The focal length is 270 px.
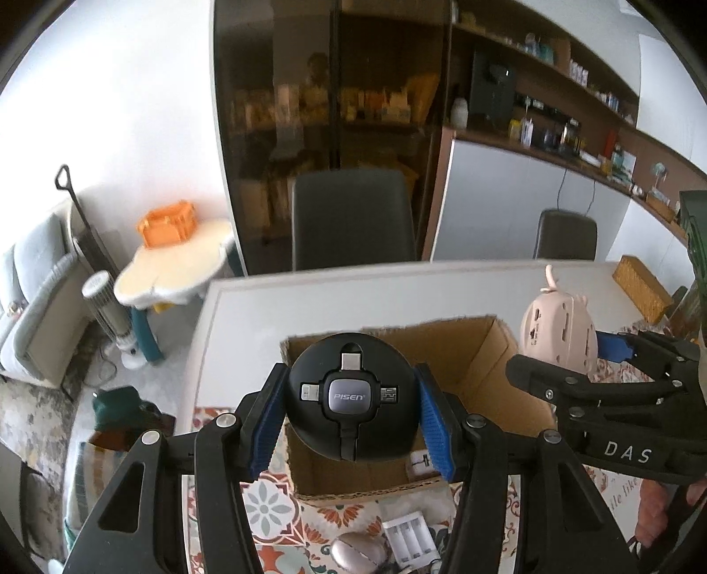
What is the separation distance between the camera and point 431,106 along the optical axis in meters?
0.81

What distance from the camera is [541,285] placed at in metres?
0.56

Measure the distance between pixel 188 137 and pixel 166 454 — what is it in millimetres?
1457

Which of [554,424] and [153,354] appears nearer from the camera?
[554,424]

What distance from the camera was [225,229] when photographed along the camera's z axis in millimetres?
1215

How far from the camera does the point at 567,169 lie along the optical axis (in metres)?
0.86

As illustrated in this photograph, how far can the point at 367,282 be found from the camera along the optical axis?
1.791ft

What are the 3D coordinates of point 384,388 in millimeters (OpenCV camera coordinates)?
(13, 34, 100)

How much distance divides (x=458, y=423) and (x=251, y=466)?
65mm

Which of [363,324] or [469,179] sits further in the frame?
[469,179]

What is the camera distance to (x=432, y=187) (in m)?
1.04

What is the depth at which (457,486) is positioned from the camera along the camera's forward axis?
262 mm

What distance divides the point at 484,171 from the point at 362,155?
499 mm

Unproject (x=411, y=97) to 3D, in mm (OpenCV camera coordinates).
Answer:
(250, -836, 872)

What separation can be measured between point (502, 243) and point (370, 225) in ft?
2.35

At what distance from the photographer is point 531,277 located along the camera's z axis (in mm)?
578

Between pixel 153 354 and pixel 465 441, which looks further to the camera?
pixel 153 354

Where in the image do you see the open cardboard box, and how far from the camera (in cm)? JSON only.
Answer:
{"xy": [480, 367], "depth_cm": 29.9}

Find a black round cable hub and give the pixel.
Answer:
(352, 396)

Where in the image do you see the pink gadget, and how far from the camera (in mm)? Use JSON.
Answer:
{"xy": [559, 338], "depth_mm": 112}
